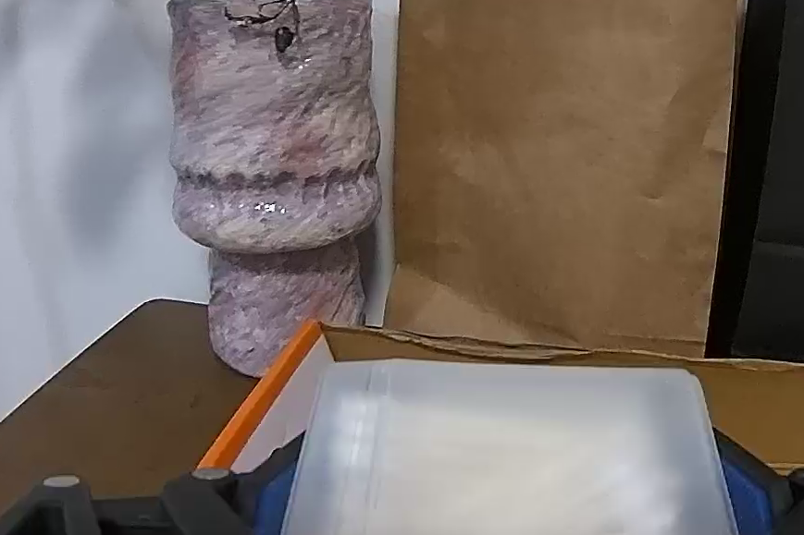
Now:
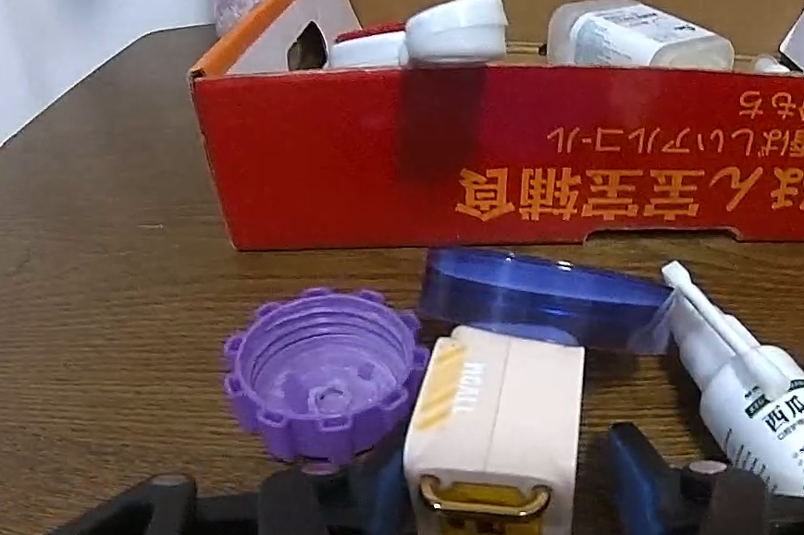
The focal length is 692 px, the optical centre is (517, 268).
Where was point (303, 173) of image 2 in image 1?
out of view
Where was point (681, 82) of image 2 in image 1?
out of view
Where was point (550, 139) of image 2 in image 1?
out of view
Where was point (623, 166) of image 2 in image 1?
out of view
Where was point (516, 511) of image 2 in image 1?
out of view
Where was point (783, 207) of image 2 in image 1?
out of view
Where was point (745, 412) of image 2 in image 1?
out of view
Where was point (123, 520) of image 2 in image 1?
on the gripper
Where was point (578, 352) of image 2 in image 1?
out of view
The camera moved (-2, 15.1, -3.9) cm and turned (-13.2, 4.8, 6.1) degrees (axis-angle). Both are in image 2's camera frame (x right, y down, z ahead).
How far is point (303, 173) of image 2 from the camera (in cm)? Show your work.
In image 1: out of view, so can't triangulate
Depth: about 22.0 cm
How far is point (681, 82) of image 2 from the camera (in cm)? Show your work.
In image 1: out of view, so can't triangulate
Depth: about 20.6 cm
